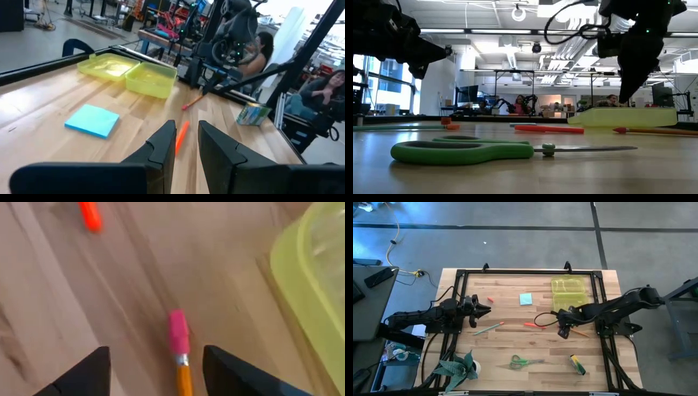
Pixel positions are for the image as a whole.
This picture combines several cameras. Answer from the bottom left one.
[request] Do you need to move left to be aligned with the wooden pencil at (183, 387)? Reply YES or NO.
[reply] NO
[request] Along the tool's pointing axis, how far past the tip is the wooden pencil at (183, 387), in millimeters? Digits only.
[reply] 44
